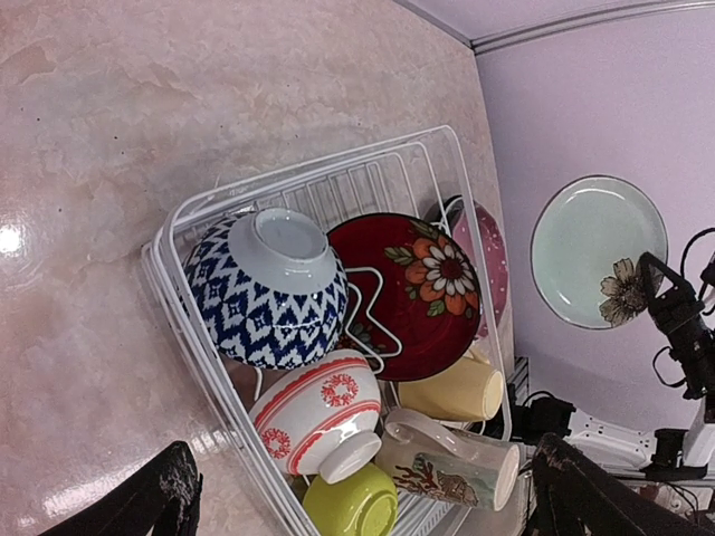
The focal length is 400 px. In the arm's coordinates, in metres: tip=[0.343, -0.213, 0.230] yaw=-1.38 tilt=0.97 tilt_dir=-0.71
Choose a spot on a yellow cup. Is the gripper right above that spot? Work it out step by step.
Yellow cup: at (465, 391)
Spot straight below the gripper: (126, 362)
Gap right in the image ~ 0.299 m
Gap up in the image ~ -0.056 m
Image right, in the arm's axes = (cos(yaw), sin(yaw)) = (cos(-1.38), sin(-1.38)) = (0.190, -0.982)
Image up, in the arm's axes = (-sin(yaw), cos(yaw)) = (0.982, 0.190)
Move = gap right * image right + gap up * image up = 0.299 * (0.190, -0.982) + (-0.056) * (0.982, 0.190) = (0.002, -0.304) m
Goal = tip + move = (0.343, -0.213) + (0.002, -0.304) = (0.345, -0.517) m
Distance to move = sqrt(0.002**2 + (-0.304)**2) = 0.304 m
Lined up (within 0.02 m)? 0.304 >= 0.02, so no
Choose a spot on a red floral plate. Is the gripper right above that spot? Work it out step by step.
Red floral plate: at (428, 306)
Spot straight below the gripper: (126, 362)
Gap right in the image ~ 0.207 m
Gap up in the image ~ 0.037 m
Image right, in the arm's axes = (cos(yaw), sin(yaw)) = (cos(-1.38), sin(-1.38)) = (0.190, -0.982)
Image up, in the arm's axes = (-sin(yaw), cos(yaw)) = (0.982, 0.190)
Move = gap right * image right + gap up * image up = 0.207 * (0.190, -0.982) + 0.037 * (0.982, 0.190) = (0.076, -0.196) m
Goal = tip + move = (0.343, -0.213) + (0.076, -0.196) = (0.419, -0.409) m
Distance to move = sqrt(0.076**2 + (-0.196)**2) = 0.210 m
Lined up (within 0.02 m)? 0.210 >= 0.02, so no
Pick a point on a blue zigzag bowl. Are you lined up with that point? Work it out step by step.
Blue zigzag bowl: at (266, 279)
Spot straight below the gripper: (126, 362)
Gap right in the image ~ 0.048 m
Gap up in the image ~ 0.056 m
Image right, in the arm's axes = (cos(yaw), sin(yaw)) = (cos(-1.38), sin(-1.38)) = (0.190, -0.982)
Image up, in the arm's axes = (-sin(yaw), cos(yaw)) = (0.982, 0.190)
Move = gap right * image right + gap up * image up = 0.048 * (0.190, -0.982) + 0.056 * (0.982, 0.190) = (0.064, -0.036) m
Goal = tip + move = (0.343, -0.213) + (0.064, -0.036) = (0.407, -0.249) m
Distance to move = sqrt(0.064**2 + (-0.036)**2) = 0.073 m
Lined up (within 0.02 m)? 0.073 >= 0.02, so no
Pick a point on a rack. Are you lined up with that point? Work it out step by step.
Rack: at (388, 175)
Spot straight below the gripper: (126, 362)
Gap right in the image ~ 0.300 m
Gap up in the image ~ 0.195 m
Image right, in the arm's axes = (cos(yaw), sin(yaw)) = (cos(-1.38), sin(-1.38)) = (0.190, -0.982)
Image up, in the arm's axes = (-sin(yaw), cos(yaw)) = (0.982, 0.190)
Move = gap right * image right + gap up * image up = 0.300 * (0.190, -0.982) + 0.195 * (0.982, 0.190) = (0.248, -0.258) m
Goal = tip + move = (0.343, -0.213) + (0.248, -0.258) = (0.591, -0.471) m
Distance to move = sqrt(0.248**2 + (-0.258)**2) = 0.358 m
Lined up (within 0.02 m)? 0.358 >= 0.02, so no
